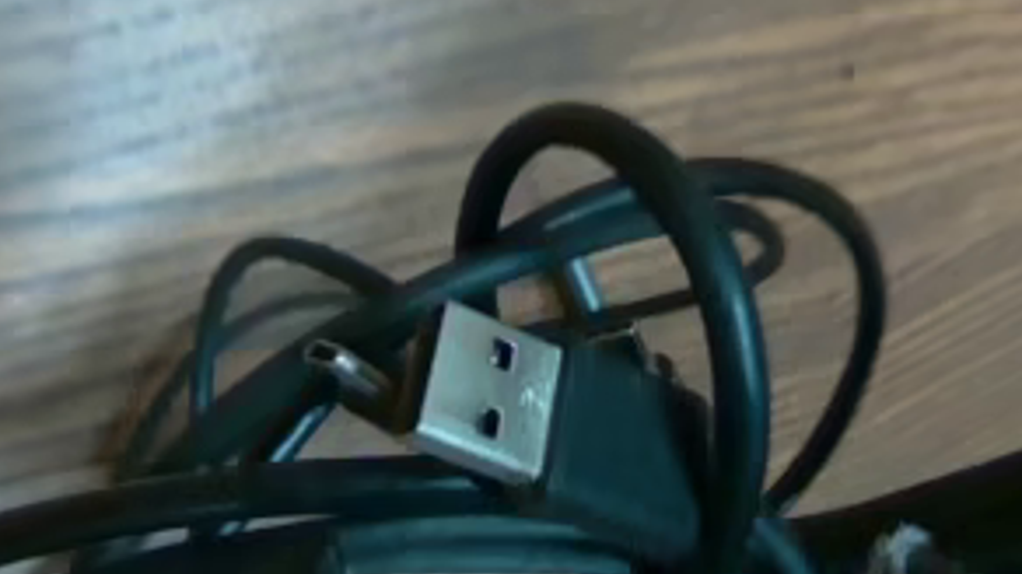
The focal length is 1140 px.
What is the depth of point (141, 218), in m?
0.218
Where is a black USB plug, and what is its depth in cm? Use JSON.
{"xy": [554, 418], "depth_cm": 12.3}
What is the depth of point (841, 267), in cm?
30.9
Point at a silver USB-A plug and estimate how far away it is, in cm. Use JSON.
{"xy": [484, 390], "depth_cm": 12.1}
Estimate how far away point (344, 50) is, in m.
0.237
